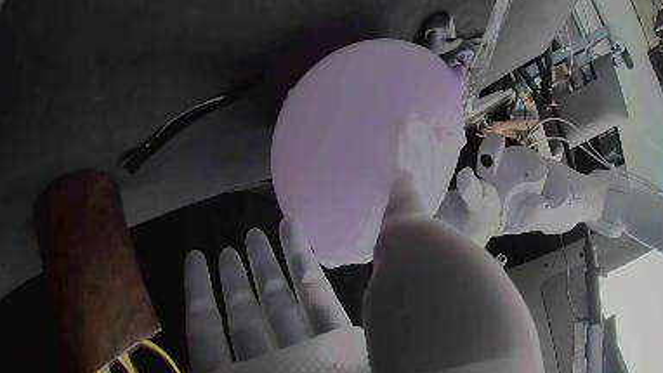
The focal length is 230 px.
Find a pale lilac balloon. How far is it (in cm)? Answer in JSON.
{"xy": [347, 118], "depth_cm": 15.3}
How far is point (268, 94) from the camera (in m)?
0.192
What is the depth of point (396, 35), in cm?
20.8
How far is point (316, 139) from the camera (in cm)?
16.0
